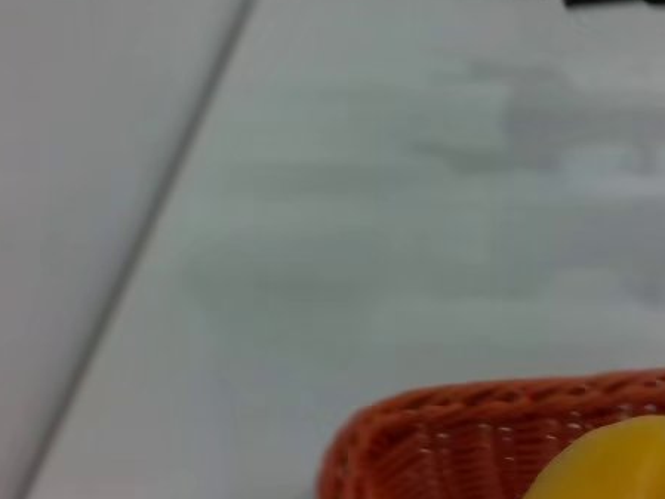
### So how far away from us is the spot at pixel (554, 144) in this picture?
Looking through the camera, the spot at pixel (554, 144) is about 725 millimetres away.

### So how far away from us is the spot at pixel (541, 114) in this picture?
Looking through the camera, the spot at pixel (541, 114) is about 753 millimetres away.

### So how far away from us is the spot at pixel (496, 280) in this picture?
Looking through the camera, the spot at pixel (496, 280) is about 632 millimetres away.

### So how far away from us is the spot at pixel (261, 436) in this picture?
Looking through the camera, the spot at pixel (261, 436) is about 561 millimetres away.

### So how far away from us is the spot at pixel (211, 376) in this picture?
Looking through the camera, the spot at pixel (211, 376) is about 599 millimetres away.

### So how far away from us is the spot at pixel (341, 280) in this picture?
Looking through the camera, the spot at pixel (341, 280) is about 649 millimetres away.

